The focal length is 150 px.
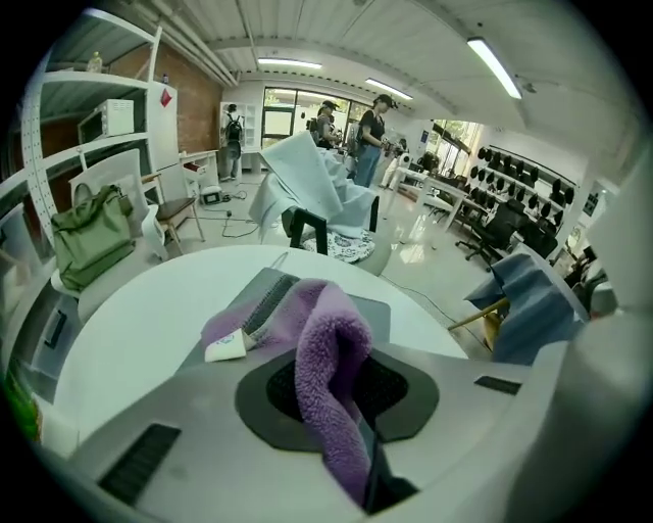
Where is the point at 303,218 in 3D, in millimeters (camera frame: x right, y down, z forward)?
(-77, -127, 449)

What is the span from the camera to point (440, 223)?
267.1cm

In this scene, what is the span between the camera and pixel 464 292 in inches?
47.79

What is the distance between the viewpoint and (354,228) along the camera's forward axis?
773 millimetres

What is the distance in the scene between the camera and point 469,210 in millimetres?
2261

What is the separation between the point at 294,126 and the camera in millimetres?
3776

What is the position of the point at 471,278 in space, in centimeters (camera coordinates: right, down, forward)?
(166.6, 21.0, 141.5)

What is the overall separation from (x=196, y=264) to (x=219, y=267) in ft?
0.136

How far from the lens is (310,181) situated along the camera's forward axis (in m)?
0.583

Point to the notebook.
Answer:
(369, 319)

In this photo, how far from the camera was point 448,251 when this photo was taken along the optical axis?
5.887 feet

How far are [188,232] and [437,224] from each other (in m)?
3.823

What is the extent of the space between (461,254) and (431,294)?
1.285 meters

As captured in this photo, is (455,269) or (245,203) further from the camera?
(245,203)

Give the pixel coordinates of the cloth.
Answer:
(330, 358)

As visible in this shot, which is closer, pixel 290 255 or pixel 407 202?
pixel 290 255

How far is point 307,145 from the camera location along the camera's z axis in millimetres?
558

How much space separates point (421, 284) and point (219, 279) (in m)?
1.432

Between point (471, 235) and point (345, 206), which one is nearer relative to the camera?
point (345, 206)
